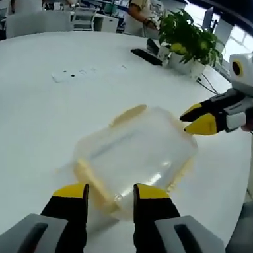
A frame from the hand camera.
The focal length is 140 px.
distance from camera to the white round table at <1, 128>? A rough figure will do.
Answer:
roughly 0.18 m
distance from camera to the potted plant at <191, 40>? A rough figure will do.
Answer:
roughly 0.51 m
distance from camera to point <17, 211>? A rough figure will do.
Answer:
roughly 0.12 m
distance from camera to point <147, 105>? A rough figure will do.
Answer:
roughly 0.36 m
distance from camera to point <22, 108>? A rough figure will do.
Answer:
roughly 0.23 m
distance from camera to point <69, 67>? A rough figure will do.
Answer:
roughly 0.37 m
